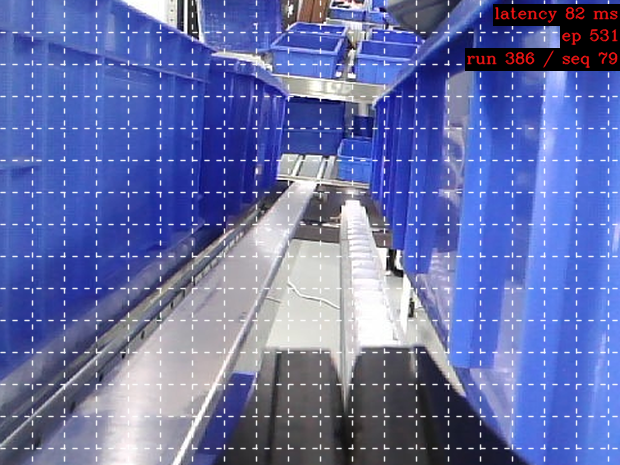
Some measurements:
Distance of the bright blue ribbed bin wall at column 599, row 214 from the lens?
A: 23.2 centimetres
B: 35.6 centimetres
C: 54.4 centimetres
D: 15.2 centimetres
D

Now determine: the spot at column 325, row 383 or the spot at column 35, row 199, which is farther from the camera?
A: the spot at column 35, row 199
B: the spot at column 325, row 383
A

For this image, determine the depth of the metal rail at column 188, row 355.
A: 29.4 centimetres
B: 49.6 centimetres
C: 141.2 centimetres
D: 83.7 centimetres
A

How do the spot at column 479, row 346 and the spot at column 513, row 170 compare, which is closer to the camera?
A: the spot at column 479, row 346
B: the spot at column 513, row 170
B

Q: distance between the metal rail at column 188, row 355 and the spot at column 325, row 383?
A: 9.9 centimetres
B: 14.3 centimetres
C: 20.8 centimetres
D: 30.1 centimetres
C

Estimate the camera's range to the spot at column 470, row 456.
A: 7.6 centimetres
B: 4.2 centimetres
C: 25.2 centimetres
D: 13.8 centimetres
A

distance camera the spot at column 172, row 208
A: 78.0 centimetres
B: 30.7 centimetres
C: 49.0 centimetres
C

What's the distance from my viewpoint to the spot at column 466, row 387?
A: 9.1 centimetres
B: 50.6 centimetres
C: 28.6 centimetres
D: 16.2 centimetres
C

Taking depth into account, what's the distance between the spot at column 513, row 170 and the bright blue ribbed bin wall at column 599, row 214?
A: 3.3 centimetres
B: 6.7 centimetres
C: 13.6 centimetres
B

